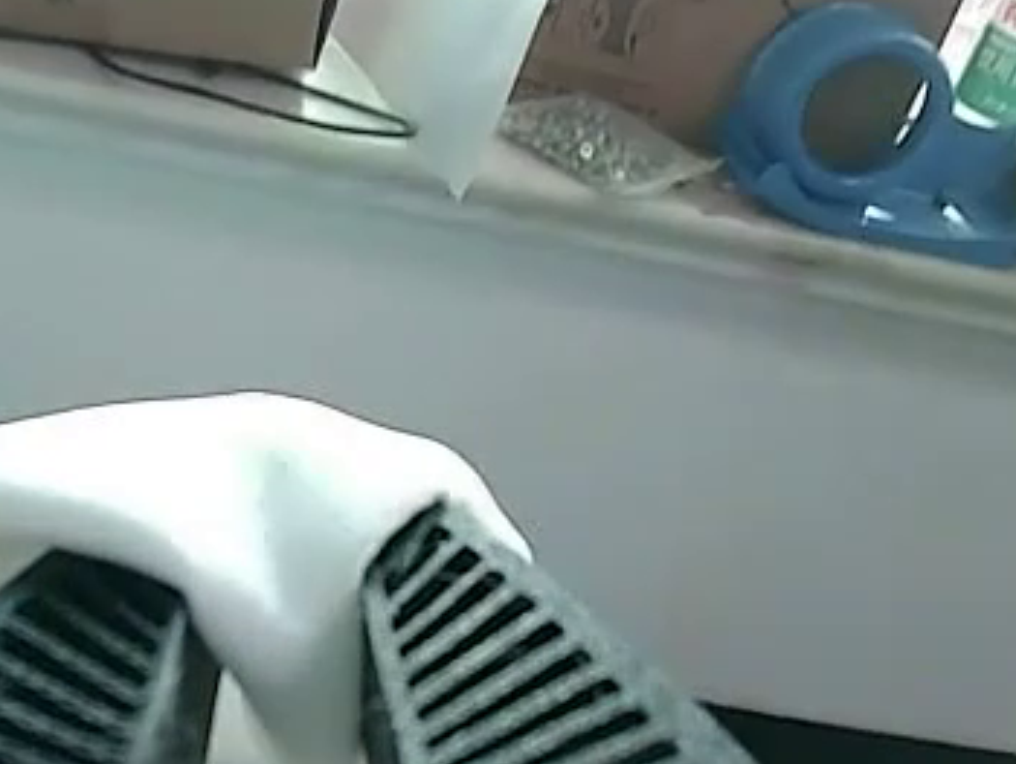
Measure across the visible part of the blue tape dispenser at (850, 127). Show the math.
Actual size ≈ 13.9 cm
Edges: (758, 51), (1015, 264)
Apparent size = √((1015 - 758)² + (264 - 51)²) = 334 px
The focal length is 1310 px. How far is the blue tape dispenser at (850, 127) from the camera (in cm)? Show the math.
Distance = focal length × actual size / apparent size = 1310 × 13.9 / 334 = 54.5 cm
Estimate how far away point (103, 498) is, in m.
0.12
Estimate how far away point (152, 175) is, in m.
0.53
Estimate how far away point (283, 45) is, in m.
0.52
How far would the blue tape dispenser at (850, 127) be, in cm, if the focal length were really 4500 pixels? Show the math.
Distance = focal length × actual size / apparent size = 4500 × 13.9 / 334 = 187.3 cm
